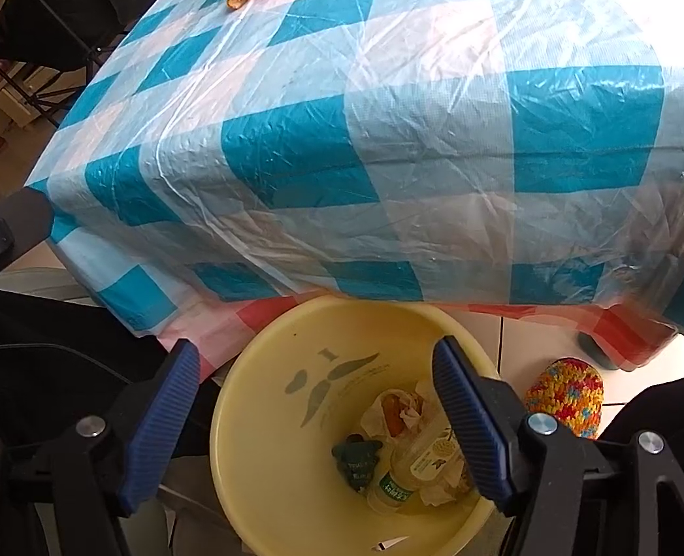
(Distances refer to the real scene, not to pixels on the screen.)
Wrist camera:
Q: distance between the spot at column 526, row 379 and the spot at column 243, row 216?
About 0.407 m.
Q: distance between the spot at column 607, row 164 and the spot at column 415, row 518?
About 0.403 m.
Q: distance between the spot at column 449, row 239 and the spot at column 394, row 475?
About 0.329 m.
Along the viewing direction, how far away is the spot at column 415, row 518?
About 0.382 m.
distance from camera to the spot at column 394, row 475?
About 0.409 m.
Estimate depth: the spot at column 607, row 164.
About 0.119 m.
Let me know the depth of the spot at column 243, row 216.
About 0.195 m.
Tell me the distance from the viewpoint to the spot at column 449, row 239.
About 0.183 m.
